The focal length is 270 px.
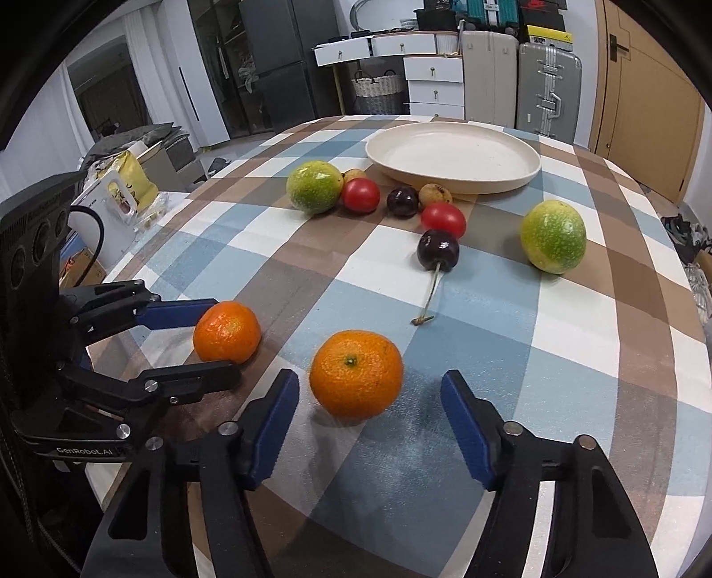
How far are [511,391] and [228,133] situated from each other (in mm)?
3273

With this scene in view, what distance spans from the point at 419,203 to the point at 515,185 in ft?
0.305

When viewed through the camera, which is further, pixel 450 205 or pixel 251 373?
pixel 450 205

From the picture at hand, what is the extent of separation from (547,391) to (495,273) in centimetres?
8.4

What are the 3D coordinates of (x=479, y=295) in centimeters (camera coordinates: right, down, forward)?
(6.7, -0.7, 15.8)

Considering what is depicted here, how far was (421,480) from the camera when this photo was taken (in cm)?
10.2

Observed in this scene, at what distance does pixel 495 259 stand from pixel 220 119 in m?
3.209

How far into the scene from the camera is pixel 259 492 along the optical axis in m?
0.104

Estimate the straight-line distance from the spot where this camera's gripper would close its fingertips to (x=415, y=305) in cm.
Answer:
5.6

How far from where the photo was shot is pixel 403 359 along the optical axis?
141 millimetres

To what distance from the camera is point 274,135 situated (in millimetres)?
2017

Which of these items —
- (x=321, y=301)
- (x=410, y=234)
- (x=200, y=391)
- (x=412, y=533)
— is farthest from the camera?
(x=410, y=234)

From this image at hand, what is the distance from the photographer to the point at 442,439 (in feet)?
0.368

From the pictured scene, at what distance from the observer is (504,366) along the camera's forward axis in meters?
0.128

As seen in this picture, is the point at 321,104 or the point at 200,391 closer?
the point at 200,391

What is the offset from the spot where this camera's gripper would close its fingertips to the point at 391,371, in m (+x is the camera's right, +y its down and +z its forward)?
(0.008, -0.011, -0.022)

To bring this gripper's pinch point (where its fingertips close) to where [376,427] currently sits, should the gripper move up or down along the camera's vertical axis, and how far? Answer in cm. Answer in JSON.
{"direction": "down", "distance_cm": 2.0}

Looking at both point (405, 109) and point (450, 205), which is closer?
point (450, 205)

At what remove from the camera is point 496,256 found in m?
0.176

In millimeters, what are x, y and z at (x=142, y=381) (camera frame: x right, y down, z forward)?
(-104, 34, 90)

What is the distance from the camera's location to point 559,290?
0.151 metres

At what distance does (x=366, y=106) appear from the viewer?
1444mm

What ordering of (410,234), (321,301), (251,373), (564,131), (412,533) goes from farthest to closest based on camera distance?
1. (564,131)
2. (410,234)
3. (321,301)
4. (251,373)
5. (412,533)

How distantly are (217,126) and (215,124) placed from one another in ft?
0.140

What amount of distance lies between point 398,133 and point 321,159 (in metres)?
0.109

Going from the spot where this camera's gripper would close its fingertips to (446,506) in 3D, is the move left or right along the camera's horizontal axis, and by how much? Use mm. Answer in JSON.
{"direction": "right", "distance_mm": 33}

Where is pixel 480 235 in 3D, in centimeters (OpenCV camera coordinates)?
(8.5, -5.5, 19.2)
